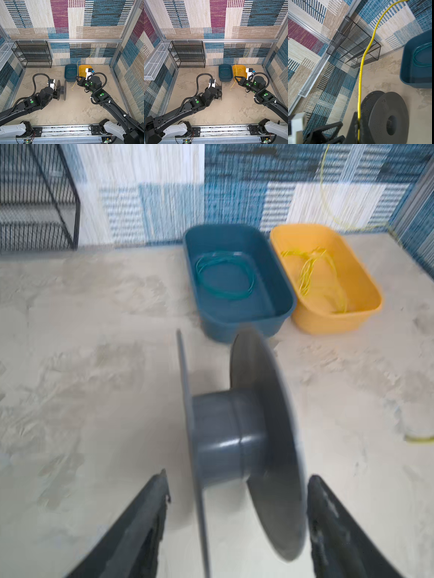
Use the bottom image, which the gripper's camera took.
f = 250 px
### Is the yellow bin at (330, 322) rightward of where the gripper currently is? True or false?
true

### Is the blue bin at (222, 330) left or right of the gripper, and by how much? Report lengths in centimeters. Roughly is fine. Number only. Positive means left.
+2

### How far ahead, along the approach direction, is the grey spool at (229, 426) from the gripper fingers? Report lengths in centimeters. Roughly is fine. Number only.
9

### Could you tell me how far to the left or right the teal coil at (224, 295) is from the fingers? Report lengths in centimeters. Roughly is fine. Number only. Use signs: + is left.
+2

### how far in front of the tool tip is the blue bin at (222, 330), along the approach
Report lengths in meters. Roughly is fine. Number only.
0.29

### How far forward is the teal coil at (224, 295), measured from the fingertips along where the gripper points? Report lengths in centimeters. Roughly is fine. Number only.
41

